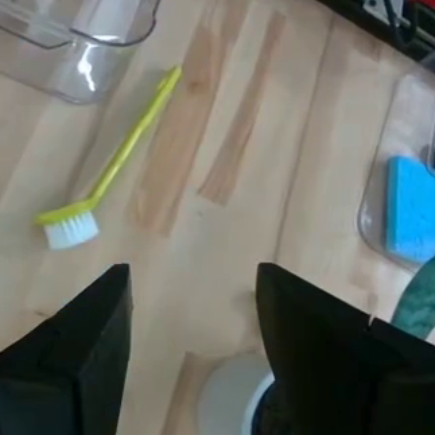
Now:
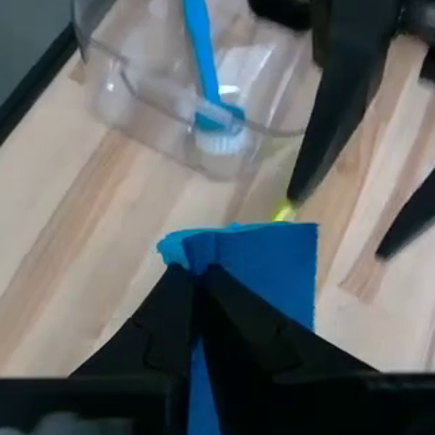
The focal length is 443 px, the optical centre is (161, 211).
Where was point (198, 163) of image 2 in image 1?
[55, 87]
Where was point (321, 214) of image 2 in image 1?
[177, 131]
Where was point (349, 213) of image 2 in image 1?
[203, 127]
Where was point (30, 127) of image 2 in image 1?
out of view
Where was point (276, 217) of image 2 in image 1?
[133, 133]
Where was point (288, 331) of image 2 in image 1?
on the gripper
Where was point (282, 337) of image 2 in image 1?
on the gripper
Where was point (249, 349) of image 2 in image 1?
on the gripper
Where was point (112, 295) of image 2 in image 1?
out of view
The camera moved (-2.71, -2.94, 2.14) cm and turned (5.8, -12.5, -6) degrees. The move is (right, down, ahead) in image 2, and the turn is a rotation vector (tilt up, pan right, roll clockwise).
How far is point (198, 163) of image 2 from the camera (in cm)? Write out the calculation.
In image 1: (55, 87)
Lens distortion: small
Without the rotation = (55, 87) rotated by (-5.8, 12.5, 6) degrees = (165, 132)
Parallax in x = 165 - 198 = -33 px
Pixels from centre = 165 - 161 = 4 px
Depth = (focal length * move right - pixels from centre * move ahead) / parallax = (443 * (-2.71) - 4 * 2.14) / (-33) = (-1200.53 - 8.56) / (-33) = -1209.09 / (-33) = 36.6 cm
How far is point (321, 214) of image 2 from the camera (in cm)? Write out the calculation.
In image 1: (177, 131)
Lens distortion: small
Without the rotation = (177, 131) rotated by (-5.8, 12.5, 6) degrees = (281, 182)
Parallax in x = 281 - 321 = -40 px
Pixels from centre = 281 - 161 = 120 px
Depth = (focal length * move right - pixels from centre * move ahead) / parallax = (443 * (-2.71) - 120 * 2.14) / (-40) = (-1200.53 - 256.8) / (-40) = -1457.33 / (-40) = 36.4 cm
